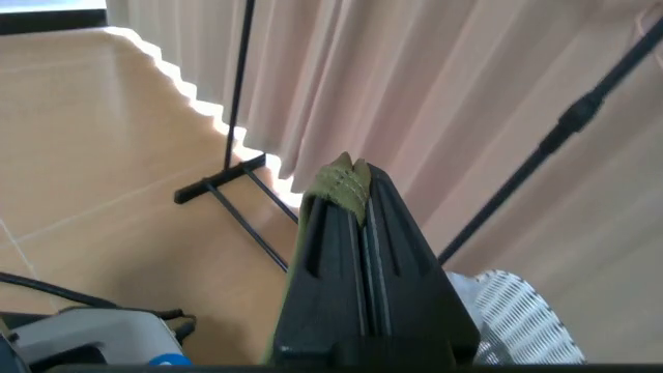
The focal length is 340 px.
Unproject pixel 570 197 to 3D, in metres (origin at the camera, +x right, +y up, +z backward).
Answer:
(0.534, -0.022, -0.742)

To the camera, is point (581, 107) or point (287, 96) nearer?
point (581, 107)

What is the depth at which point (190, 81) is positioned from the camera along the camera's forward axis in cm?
138.7

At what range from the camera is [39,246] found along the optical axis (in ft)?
2.945

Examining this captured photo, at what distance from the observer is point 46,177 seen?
1.029 metres

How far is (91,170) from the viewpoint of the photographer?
1076mm

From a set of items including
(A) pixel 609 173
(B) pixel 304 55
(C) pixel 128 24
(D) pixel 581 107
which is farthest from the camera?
(C) pixel 128 24

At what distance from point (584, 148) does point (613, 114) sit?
3.21 inches

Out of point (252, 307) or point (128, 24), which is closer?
point (252, 307)

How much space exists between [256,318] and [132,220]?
1.591 ft

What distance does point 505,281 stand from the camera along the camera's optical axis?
72.7 centimetres

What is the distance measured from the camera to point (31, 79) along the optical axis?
1.265 meters

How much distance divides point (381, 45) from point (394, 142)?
25.7cm

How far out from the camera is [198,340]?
2.701 ft

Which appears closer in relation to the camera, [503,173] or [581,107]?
[581,107]

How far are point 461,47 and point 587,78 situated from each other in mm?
241

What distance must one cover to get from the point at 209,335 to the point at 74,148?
806mm

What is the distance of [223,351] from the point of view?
81.8 cm

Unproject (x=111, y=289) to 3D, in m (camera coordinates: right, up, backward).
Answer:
(-0.570, -0.264, -0.854)

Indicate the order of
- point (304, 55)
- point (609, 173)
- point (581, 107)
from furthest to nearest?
1. point (304, 55)
2. point (609, 173)
3. point (581, 107)

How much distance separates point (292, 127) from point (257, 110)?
0.149 metres

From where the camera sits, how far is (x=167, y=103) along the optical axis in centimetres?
134.9

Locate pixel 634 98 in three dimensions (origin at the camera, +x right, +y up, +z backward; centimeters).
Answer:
(53.8, 15.7, -58.8)
